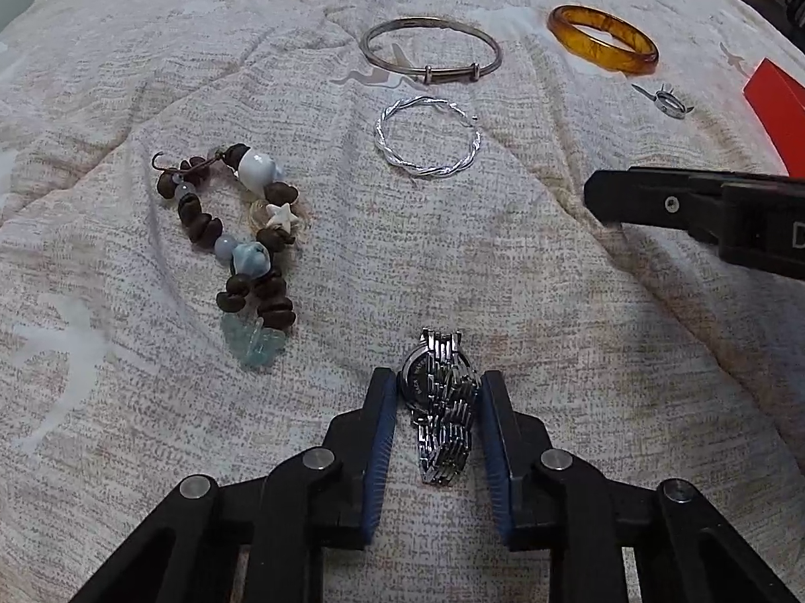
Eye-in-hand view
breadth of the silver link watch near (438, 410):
1.7 cm
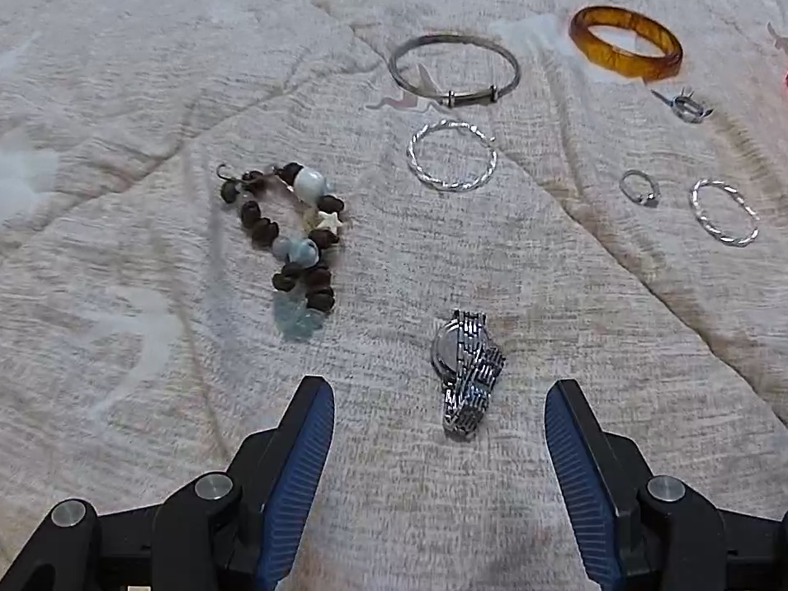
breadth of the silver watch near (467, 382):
2.3 cm
